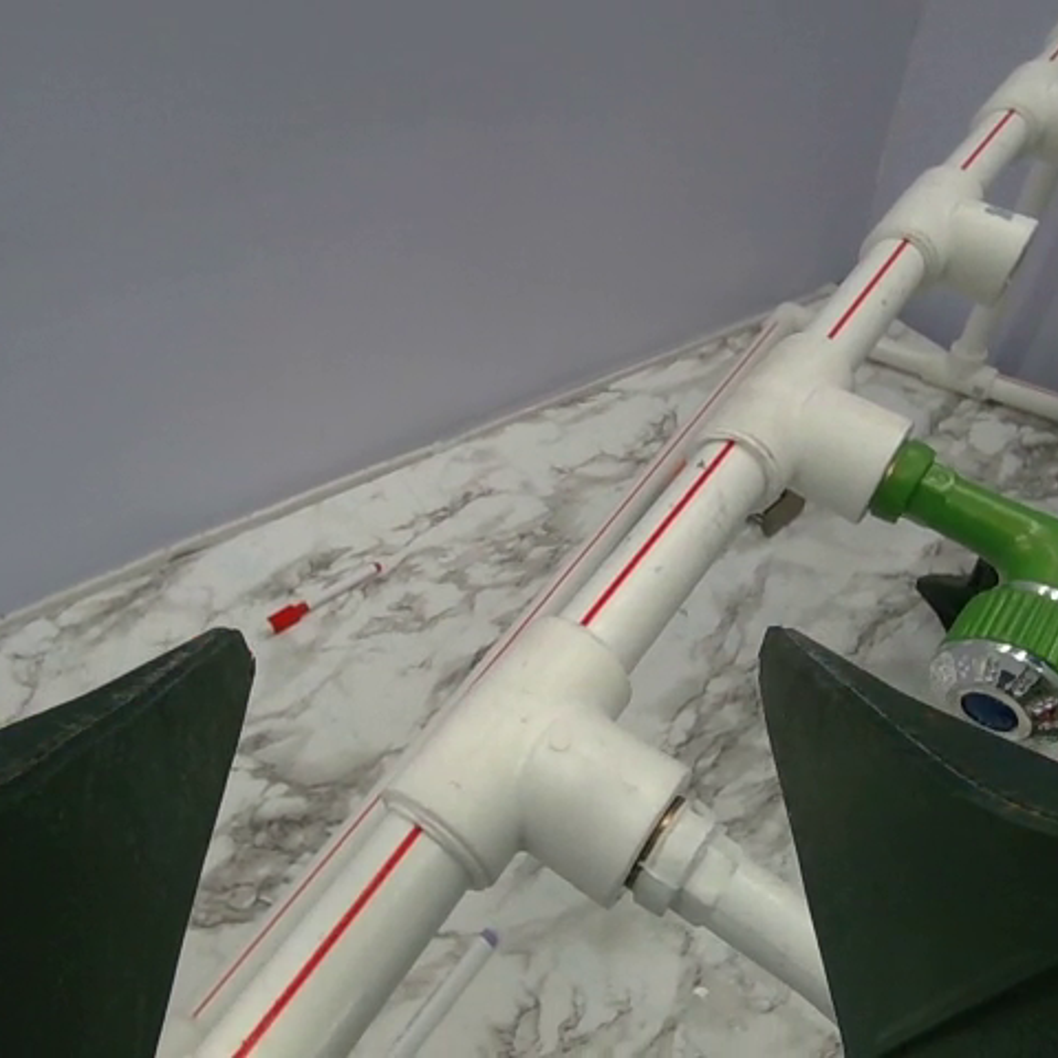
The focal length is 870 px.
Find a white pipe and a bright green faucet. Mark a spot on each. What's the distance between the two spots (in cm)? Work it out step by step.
White pipe: pixel (311, 1001), depth ≈ 16.8 cm
Bright green faucet: pixel (1023, 644), depth ≈ 22.7 cm
Gap in the image plane ≈ 18.3 cm
Depth gap = 22.7 − 16.8 = 5.9 cm
Straight-line distance = √(gap in the image plane² + depth gap²) = √(18.3² + 5.9²) = 19.2 cm
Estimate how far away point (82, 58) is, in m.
0.511
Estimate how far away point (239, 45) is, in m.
0.549
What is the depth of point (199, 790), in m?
0.128
